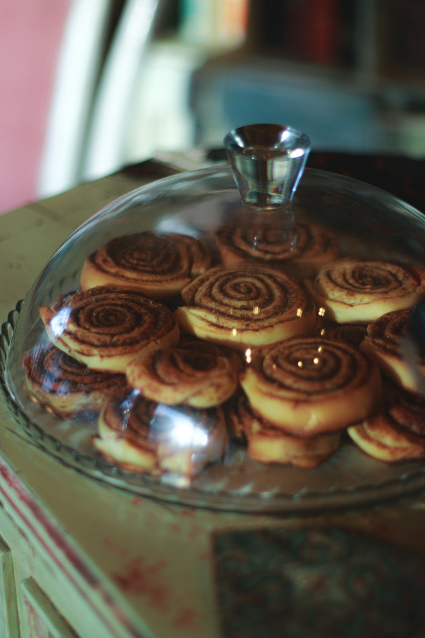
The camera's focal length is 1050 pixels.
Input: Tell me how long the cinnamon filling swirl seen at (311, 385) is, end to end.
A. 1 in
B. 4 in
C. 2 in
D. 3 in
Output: D. 3 in
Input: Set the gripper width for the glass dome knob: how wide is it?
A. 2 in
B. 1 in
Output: A. 2 in
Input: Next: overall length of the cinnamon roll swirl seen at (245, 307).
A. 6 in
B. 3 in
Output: B. 3 in
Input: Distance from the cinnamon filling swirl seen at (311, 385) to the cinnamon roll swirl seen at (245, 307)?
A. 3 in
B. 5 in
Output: A. 3 in
